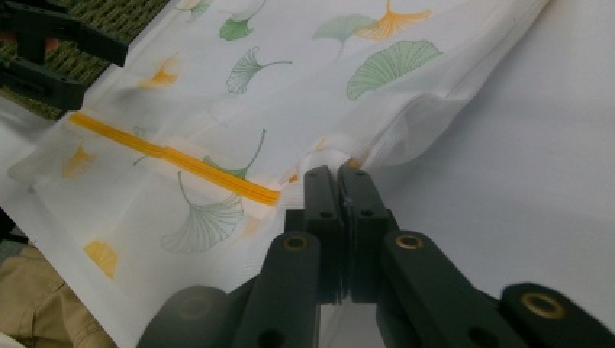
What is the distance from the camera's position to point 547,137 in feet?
0.494

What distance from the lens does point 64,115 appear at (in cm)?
36.3

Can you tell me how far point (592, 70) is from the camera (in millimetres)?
159

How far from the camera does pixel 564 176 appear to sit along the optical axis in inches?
5.48

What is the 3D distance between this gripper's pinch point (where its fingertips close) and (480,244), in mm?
77

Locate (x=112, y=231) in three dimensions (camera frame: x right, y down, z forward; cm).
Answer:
(-14.5, 4.3, 23.4)

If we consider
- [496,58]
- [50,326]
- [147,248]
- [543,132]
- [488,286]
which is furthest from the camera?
[50,326]

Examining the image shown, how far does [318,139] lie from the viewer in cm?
20.2

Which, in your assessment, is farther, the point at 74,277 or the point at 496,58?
the point at 74,277

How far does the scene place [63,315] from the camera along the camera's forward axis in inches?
11.57

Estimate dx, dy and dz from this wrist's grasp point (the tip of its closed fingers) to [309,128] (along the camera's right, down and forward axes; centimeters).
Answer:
(-0.7, -3.7, 9.8)

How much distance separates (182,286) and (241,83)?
0.545 feet

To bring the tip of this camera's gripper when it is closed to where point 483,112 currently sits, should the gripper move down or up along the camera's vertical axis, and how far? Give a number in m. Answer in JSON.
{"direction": "up", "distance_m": 0.040}

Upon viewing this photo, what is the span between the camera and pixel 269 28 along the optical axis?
0.973 ft

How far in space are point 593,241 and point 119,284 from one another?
25.5cm

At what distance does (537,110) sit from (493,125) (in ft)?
0.070

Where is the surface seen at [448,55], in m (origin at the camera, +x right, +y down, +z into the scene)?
(0.084, -0.070, 0.187)

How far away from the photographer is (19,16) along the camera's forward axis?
242 millimetres

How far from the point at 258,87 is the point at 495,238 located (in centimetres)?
19.6

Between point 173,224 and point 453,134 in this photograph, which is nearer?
point 453,134

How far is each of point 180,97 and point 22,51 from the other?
4.88 inches

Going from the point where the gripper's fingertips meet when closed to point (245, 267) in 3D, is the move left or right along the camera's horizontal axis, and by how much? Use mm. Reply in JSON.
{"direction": "left", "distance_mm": 43}

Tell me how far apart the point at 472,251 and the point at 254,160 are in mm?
139

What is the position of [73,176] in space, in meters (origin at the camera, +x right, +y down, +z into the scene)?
(-0.218, 0.003, 0.291)

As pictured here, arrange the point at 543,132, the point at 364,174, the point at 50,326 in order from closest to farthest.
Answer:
the point at 364,174 < the point at 543,132 < the point at 50,326

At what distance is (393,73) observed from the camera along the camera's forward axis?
0.207 m

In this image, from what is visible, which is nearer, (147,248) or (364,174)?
(364,174)
